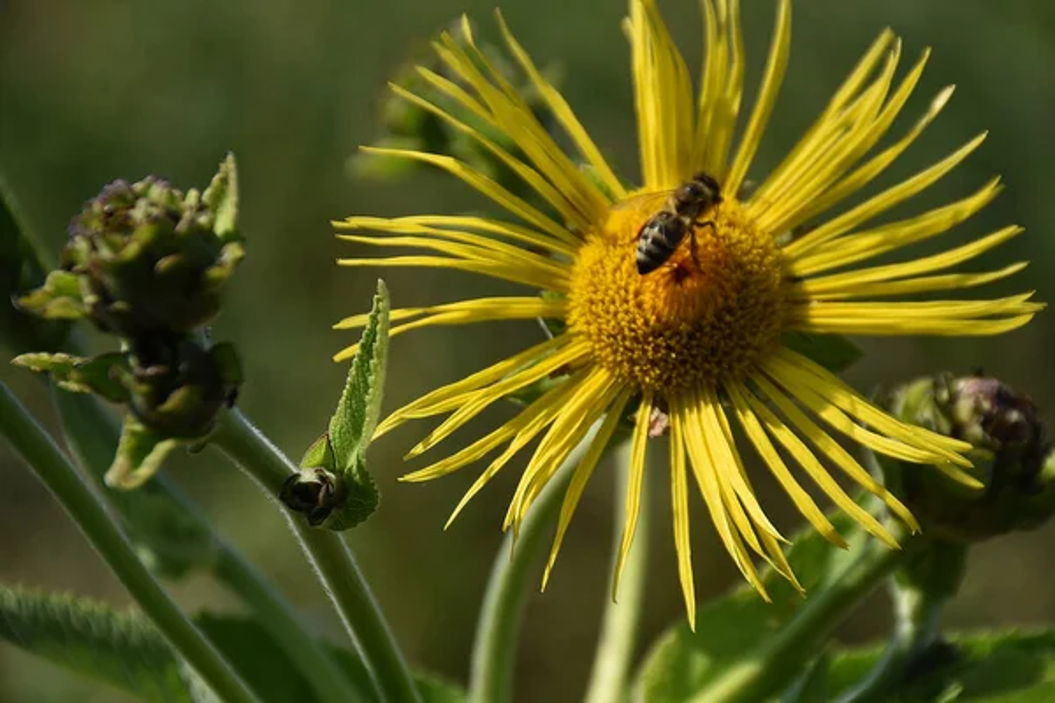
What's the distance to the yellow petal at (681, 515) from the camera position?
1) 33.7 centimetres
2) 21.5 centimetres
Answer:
2
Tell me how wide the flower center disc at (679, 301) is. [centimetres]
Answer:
2.2 centimetres
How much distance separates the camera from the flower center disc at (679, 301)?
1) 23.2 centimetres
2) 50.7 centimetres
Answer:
1
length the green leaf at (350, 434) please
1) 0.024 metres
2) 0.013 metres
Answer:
1
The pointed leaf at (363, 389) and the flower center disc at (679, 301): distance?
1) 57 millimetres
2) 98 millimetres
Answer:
1
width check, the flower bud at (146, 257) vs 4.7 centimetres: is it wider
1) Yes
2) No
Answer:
2
